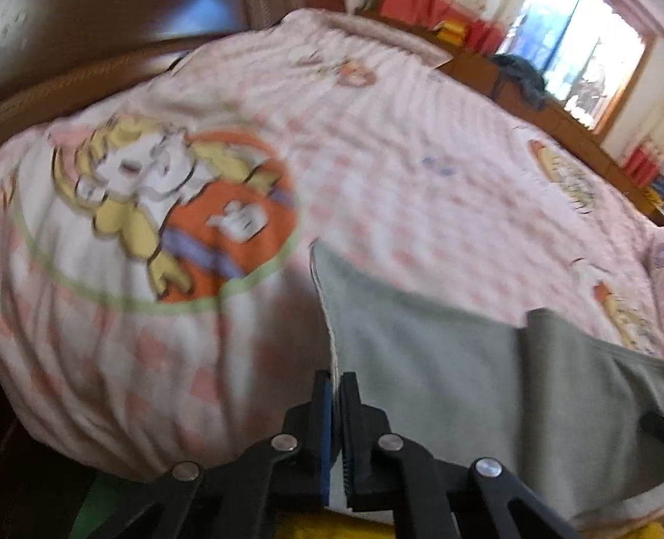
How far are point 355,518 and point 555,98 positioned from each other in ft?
10.847

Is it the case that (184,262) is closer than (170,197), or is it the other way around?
(184,262)

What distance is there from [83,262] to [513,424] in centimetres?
30.1

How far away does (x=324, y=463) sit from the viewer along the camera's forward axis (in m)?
0.067

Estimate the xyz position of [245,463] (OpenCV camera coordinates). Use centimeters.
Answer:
(-2.1, 4.6, 6.3)

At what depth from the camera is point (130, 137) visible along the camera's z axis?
23.2 cm

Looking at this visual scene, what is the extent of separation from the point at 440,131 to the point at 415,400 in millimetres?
596

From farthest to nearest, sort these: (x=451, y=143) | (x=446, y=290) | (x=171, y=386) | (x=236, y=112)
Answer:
(x=451, y=143)
(x=236, y=112)
(x=446, y=290)
(x=171, y=386)

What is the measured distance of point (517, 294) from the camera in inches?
10.93

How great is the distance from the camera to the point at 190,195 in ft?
0.715

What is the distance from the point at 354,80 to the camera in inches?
23.54

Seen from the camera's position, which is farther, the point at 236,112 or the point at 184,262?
the point at 236,112

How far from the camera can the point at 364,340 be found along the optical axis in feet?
0.595

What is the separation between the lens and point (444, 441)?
0.506 feet

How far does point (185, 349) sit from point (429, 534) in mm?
144

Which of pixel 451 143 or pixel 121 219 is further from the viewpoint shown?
pixel 451 143

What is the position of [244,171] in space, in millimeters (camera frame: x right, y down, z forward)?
(-75, -87, 258)

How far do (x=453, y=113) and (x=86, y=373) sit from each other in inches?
34.64

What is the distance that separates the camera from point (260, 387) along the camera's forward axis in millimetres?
148

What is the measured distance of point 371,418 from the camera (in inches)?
3.52

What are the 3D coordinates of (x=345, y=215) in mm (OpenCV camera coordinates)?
(11, -45, 260)

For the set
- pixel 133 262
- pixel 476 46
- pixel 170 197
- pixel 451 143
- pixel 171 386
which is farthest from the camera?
pixel 476 46
